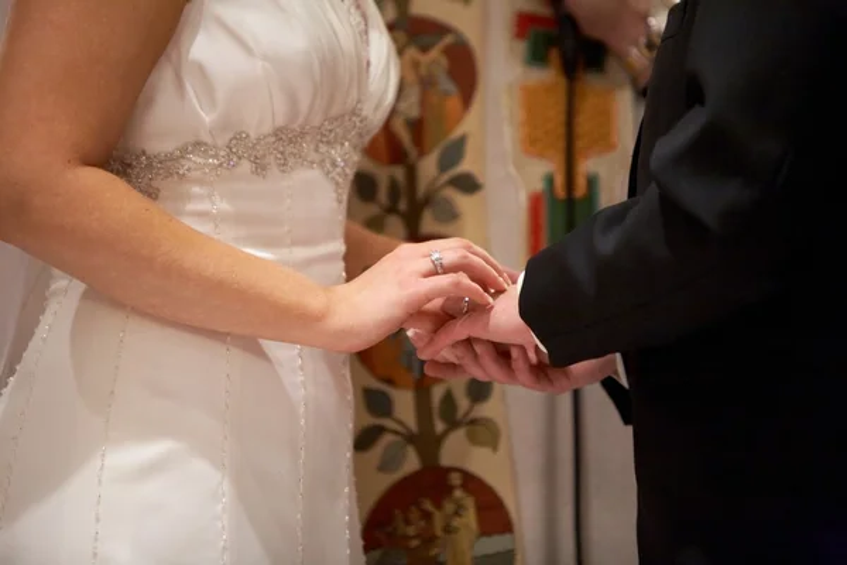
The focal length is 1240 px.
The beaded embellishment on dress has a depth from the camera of 1123 millimeters.
